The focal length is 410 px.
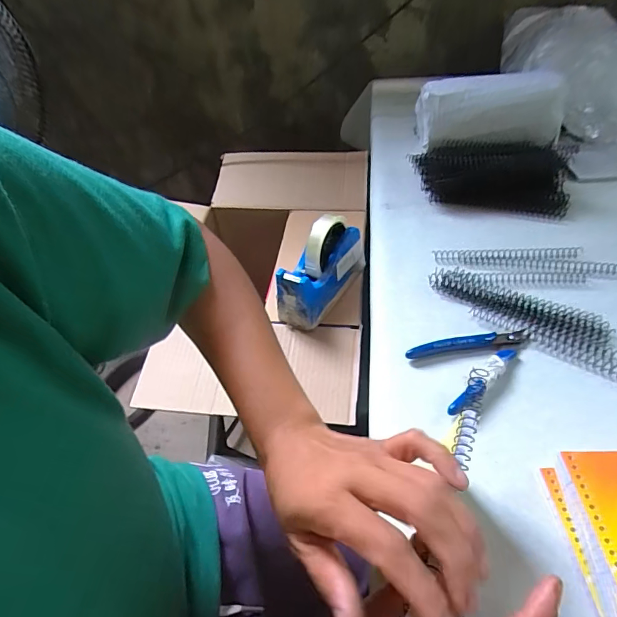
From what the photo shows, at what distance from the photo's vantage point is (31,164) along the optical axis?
0.212 metres

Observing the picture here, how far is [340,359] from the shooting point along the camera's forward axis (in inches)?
22.43

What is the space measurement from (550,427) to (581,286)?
18.0cm

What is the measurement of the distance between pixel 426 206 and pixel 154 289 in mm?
403

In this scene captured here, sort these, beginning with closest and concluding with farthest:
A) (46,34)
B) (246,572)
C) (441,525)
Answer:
(441,525), (246,572), (46,34)

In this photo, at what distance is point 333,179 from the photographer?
2.734ft

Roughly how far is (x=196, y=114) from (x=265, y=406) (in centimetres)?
105.9

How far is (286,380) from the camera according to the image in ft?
1.002

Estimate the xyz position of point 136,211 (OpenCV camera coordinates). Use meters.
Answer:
(-0.116, -0.065, 0.279)

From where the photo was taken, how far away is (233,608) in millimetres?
371

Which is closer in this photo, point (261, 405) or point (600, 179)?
point (261, 405)

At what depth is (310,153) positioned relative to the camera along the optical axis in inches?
32.91

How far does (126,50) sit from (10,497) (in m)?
1.156

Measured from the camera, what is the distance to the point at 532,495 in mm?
300

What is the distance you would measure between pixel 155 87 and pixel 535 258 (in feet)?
3.431

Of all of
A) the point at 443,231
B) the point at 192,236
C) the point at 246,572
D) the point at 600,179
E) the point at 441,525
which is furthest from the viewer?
the point at 600,179

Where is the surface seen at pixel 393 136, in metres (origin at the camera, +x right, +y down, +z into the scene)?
(0.145, -0.294, 0.710)

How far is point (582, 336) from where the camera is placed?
388 mm

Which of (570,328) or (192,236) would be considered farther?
(570,328)

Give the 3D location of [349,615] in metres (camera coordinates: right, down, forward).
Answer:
(0.019, 0.141, 0.190)

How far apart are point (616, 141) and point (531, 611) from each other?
603 mm

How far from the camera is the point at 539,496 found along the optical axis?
0.299m

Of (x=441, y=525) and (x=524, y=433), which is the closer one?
(x=441, y=525)
